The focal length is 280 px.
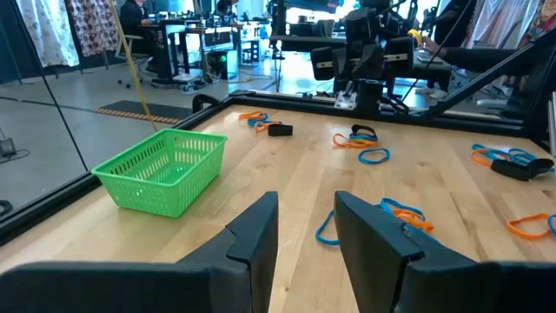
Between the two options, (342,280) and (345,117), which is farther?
(345,117)

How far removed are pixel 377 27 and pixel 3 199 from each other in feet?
7.747

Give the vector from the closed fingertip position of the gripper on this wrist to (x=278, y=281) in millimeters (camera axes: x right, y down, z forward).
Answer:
(-12, 98, 161)

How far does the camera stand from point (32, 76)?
3.785 meters

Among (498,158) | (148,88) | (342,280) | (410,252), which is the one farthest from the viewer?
(148,88)

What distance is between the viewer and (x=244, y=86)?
3.786m

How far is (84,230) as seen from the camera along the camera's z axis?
321mm

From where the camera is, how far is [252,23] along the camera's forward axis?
415.1cm

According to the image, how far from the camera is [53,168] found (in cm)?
213.6

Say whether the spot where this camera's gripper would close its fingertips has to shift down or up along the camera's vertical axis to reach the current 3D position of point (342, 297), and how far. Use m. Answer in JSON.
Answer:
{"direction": "down", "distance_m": 0.107}

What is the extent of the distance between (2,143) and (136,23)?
2121mm

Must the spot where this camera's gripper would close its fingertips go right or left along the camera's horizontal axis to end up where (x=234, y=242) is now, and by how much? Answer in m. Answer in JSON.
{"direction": "left", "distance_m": 0.021}

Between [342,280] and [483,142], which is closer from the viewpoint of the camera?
[342,280]

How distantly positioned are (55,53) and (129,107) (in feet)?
4.944

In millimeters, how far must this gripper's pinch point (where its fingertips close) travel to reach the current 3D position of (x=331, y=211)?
269

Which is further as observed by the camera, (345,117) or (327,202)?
(345,117)

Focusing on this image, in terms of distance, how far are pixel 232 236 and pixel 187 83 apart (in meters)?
4.196

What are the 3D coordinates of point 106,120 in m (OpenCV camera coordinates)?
(-1.819, -0.407, 2.918)

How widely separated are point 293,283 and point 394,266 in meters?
0.228

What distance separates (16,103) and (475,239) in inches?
186.47

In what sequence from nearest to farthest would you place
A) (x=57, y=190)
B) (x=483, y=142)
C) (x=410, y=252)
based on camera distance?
1. (x=410, y=252)
2. (x=57, y=190)
3. (x=483, y=142)

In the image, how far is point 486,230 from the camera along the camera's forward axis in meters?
0.342

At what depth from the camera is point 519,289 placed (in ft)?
0.115

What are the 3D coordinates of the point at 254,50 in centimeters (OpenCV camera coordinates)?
(-40.5, -172.8, 447.6)

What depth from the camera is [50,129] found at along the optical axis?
279.7 cm

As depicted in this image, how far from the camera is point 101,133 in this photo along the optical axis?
103.24 inches

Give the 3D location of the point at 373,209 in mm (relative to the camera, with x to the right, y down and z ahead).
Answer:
(29, 15, 88)
